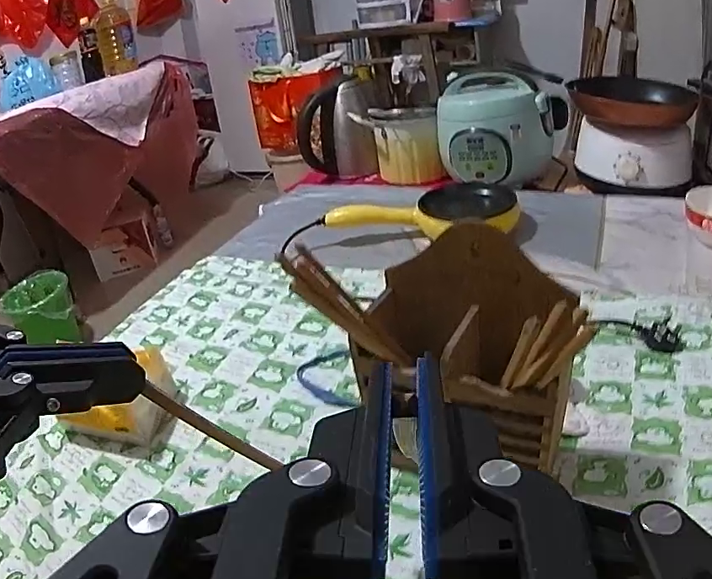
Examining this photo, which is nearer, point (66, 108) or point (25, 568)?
point (25, 568)

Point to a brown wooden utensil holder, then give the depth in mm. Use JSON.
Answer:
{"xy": [473, 284], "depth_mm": 347}

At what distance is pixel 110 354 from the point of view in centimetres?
17.6

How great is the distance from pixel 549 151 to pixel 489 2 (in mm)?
1471

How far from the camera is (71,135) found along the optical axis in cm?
143.2

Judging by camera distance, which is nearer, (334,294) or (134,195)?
(334,294)

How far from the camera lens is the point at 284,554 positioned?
0.064m

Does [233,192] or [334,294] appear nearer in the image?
[334,294]

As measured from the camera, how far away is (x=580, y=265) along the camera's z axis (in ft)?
2.057

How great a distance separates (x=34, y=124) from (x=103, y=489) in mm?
1341

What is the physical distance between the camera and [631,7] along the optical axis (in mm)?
1723

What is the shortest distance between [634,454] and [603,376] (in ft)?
0.329

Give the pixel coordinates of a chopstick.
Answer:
(212,427)

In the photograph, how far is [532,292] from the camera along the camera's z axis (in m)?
0.327

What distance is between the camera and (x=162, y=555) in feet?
0.198

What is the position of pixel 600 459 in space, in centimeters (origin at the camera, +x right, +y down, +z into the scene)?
(19.0, 14.0, 36.3)

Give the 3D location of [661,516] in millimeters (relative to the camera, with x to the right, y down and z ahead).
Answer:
(43, 34, 60)

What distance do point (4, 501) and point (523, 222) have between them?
776 millimetres

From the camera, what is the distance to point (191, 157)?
2.056 metres
